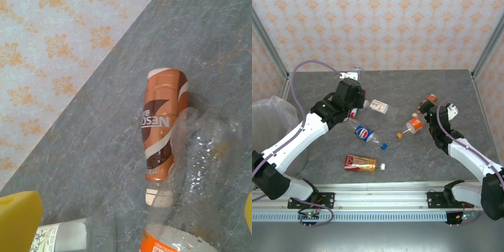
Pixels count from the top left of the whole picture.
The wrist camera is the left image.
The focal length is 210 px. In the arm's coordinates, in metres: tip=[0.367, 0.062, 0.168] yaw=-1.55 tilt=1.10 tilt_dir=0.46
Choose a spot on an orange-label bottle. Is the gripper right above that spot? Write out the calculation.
Orange-label bottle: pixel (198, 173)
Where the gripper would land: (244, 216)
Offset right in the image ≈ -0.016 m
Offset up in the image ≈ 0.033 m
Image right, in the arm's axes = (cos(yaw), sin(yaw)) = (cos(-1.55), sin(-1.55)) = (0.021, -1.000)
Image up, in the arm's axes = (-sin(yaw), cos(yaw)) = (1.000, 0.021)
Move = offset right * image right + offset up * image up = -0.016 * (0.021, -1.000) + 0.033 * (1.000, 0.021) = (0.033, 0.017) m
Target = tip + move = (0.367, 0.062) + (0.033, 0.017) = (0.400, 0.079) m
Length of the move = sqrt(0.033^2 + 0.017^2) = 0.037 m
Lined up (within 0.02 m)? 0.037 >= 0.02, so no
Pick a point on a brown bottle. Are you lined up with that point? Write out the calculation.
Brown bottle: pixel (161, 123)
Where the gripper would land: (244, 216)
Offset right in the image ≈ -0.053 m
Offset up in the image ≈ 0.096 m
Image right, in the arm's axes = (cos(yaw), sin(yaw)) = (cos(-1.55), sin(-1.55)) = (0.021, -1.000)
Image up, in the arm's axes = (-sin(yaw), cos(yaw)) = (1.000, 0.021)
Move = offset right * image right + offset up * image up = -0.053 * (0.021, -1.000) + 0.096 * (1.000, 0.021) = (0.095, 0.055) m
Target = tip + move = (0.367, 0.062) + (0.095, 0.055) = (0.462, 0.117) m
Length of the move = sqrt(0.095^2 + 0.055^2) = 0.110 m
Lined up (within 0.02 m)? 0.110 >= 0.02, so no
